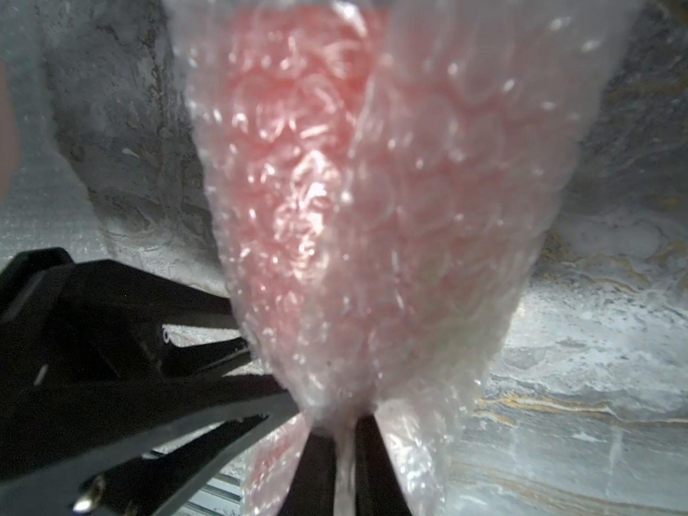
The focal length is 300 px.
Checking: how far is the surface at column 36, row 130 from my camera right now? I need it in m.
0.216 m
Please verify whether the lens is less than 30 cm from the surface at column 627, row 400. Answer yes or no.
Yes
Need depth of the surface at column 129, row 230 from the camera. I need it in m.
0.210 m
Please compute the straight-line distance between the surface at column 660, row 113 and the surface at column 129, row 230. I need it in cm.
27.7 cm
